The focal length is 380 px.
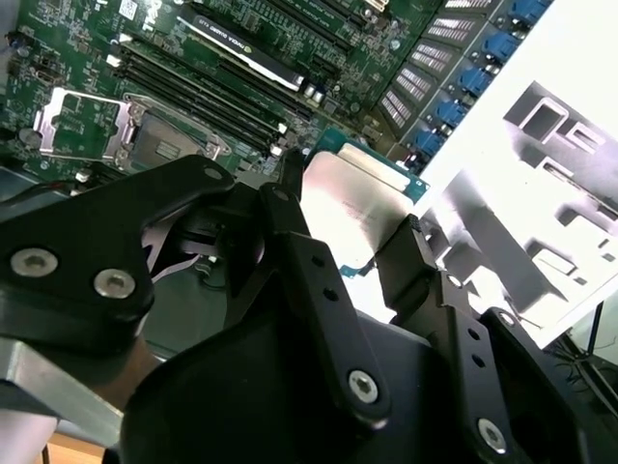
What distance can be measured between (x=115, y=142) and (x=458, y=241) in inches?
14.01

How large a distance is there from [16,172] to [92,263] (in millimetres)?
382

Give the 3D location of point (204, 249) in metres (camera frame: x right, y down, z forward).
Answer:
(-0.030, 0.006, 0.112)

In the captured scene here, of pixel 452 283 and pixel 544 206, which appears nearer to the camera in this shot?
pixel 452 283

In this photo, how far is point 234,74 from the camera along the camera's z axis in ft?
1.043

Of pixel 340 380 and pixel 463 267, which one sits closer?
pixel 340 380

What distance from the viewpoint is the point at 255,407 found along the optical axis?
62 millimetres

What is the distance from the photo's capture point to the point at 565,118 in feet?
1.020

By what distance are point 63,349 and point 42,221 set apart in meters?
0.024

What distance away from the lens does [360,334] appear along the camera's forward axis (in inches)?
2.98

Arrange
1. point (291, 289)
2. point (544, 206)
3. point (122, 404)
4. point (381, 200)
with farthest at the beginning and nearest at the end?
point (544, 206), point (381, 200), point (291, 289), point (122, 404)

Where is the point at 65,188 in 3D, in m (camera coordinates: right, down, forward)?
(-0.229, -0.040, 0.356)

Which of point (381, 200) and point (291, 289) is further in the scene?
point (381, 200)

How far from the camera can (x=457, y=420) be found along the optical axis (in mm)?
71

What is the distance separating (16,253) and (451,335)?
0.297 ft

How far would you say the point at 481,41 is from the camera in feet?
0.684

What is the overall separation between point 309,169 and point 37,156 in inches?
13.05

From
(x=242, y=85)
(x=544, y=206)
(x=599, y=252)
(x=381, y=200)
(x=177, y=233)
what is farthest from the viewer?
(x=599, y=252)

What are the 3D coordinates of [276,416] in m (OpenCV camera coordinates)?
(-0.005, 0.030, 0.062)

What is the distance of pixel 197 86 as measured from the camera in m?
0.323

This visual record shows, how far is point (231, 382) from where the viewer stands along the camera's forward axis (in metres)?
0.064

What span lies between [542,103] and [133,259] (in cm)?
34.2

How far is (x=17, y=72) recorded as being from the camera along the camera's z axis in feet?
1.052
